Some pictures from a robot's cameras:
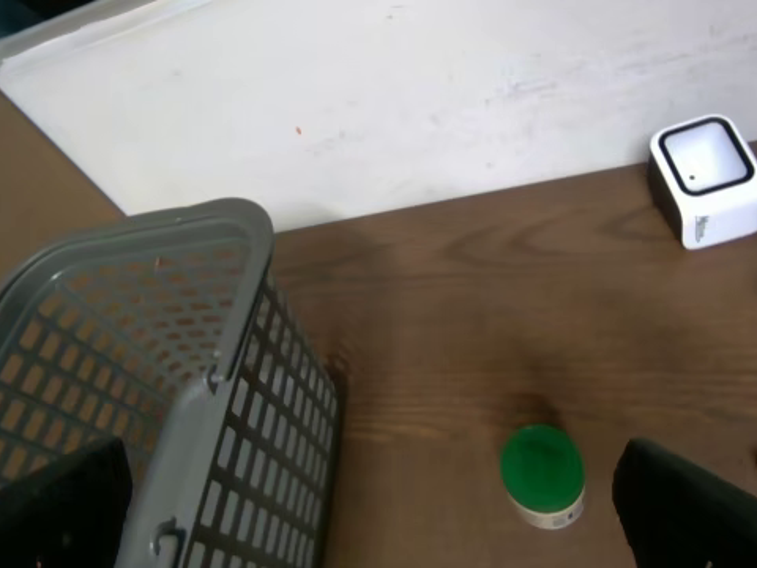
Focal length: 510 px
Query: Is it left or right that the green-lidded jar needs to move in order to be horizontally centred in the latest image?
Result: left
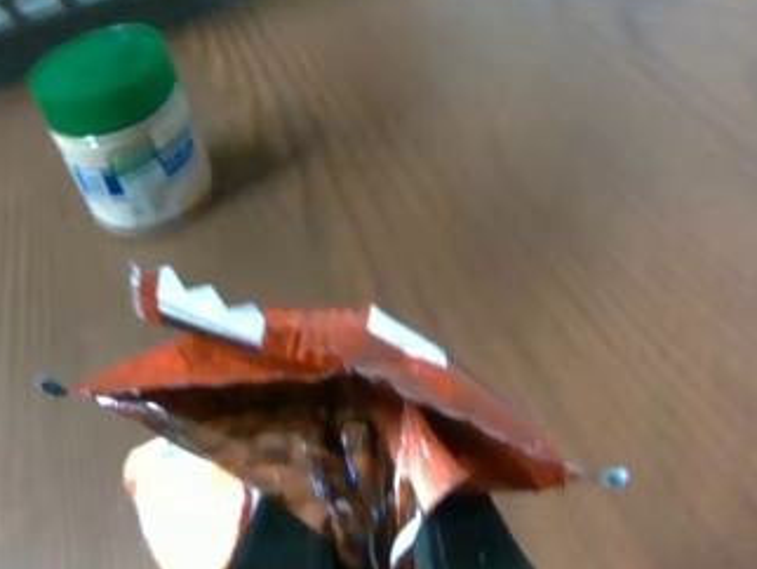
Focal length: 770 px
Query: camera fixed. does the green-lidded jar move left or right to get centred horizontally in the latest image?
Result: right
